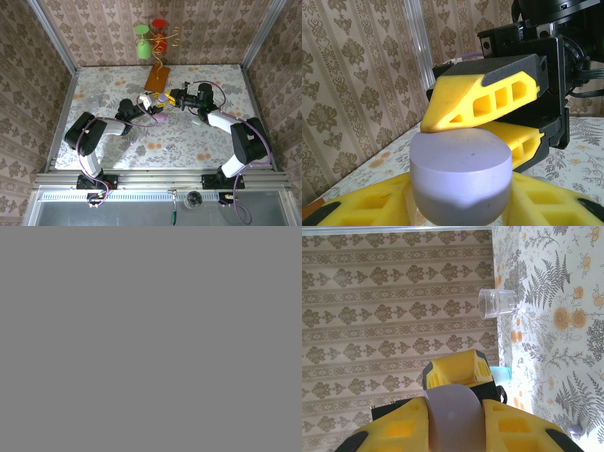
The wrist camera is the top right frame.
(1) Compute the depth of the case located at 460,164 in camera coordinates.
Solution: 59 millimeters
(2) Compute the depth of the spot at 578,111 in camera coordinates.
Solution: 587 millimeters
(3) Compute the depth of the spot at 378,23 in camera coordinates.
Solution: 573 millimeters
